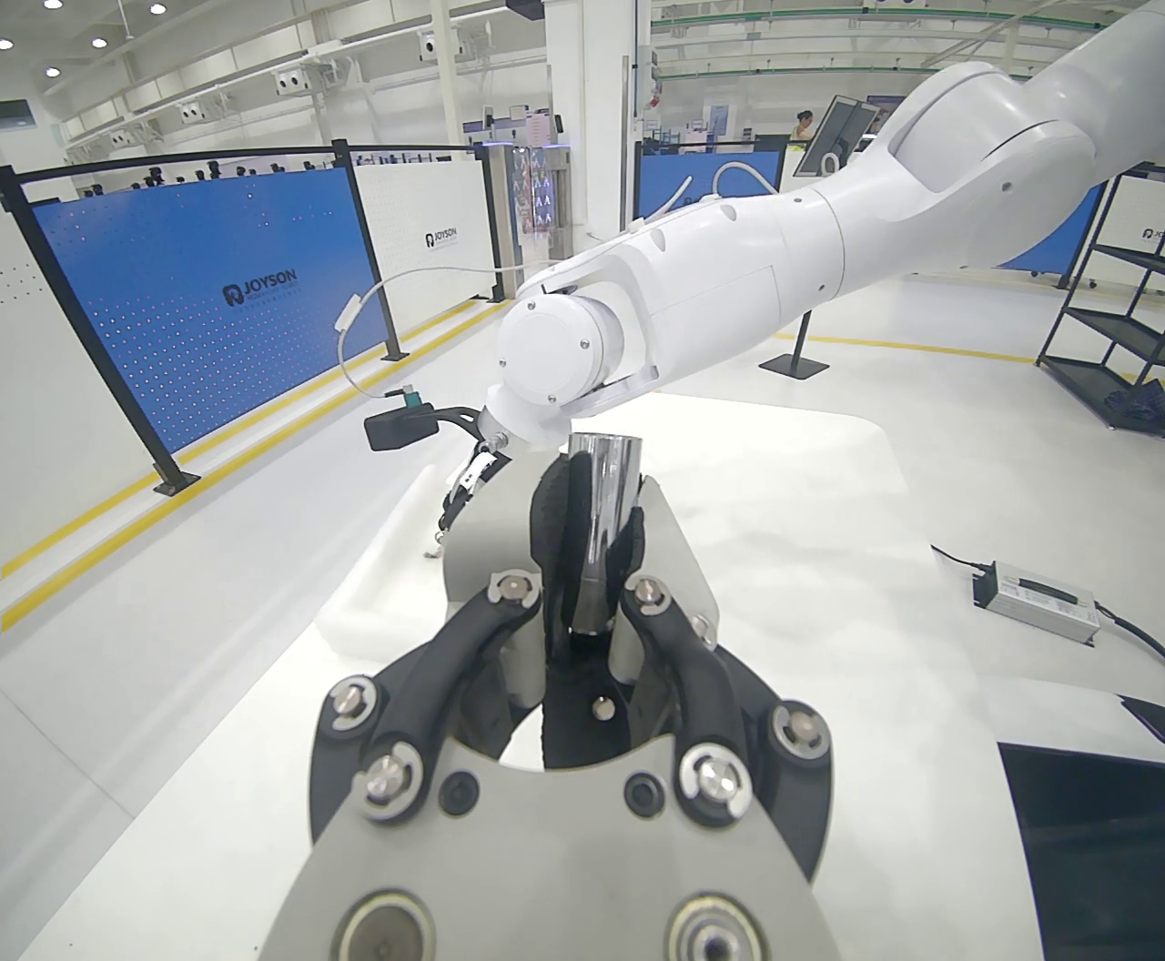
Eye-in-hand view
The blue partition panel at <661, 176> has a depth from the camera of 443.8 cm.
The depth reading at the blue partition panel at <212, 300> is 179.8 cm.
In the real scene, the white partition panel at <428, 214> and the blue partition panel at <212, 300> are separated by 163.2 cm, point to point.
